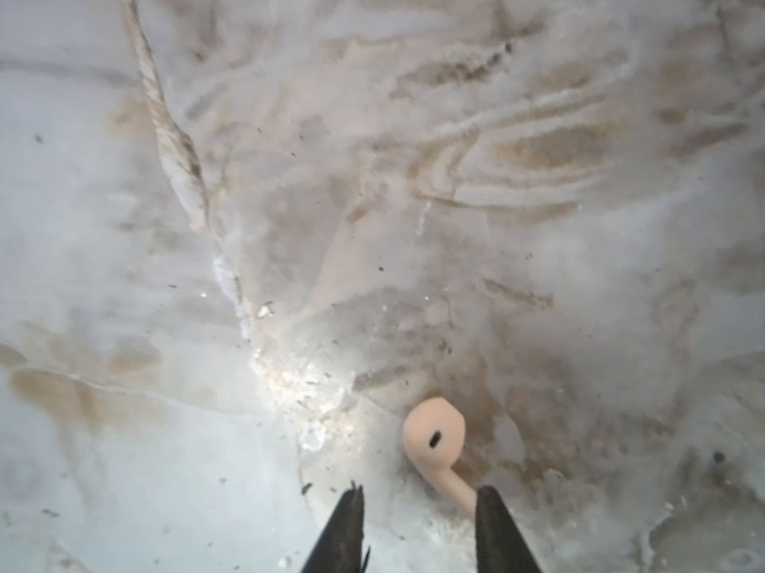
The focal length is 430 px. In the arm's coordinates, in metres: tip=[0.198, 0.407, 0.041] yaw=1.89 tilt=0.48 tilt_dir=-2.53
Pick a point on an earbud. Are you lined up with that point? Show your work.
Earbud: at (435, 427)
Going straight down, the gripper lands at: (425, 472)
Offset right in the picture ~ 0.003 m
Offset up in the picture ~ 0.011 m
Picture right, in the arm's axes = (cos(yaw), sin(yaw)) = (cos(1.89), sin(1.89)) = (-0.314, 0.949)
Picture up, in the arm's axes = (-sin(yaw), cos(yaw)) = (-0.949, -0.314)
Move = offset right * picture right + offset up * picture up = 0.003 * (-0.314, 0.949) + 0.011 * (-0.949, -0.314) = (-0.011, -0.001) m
Goal = tip + move = (0.198, 0.407) + (-0.011, -0.001) = (0.187, 0.406) m
Distance to move = sqrt((-0.011)**2 + (-0.001)**2) = 0.011 m
Lined up (within 0.02 m)? 0.011 < 0.02, so yes
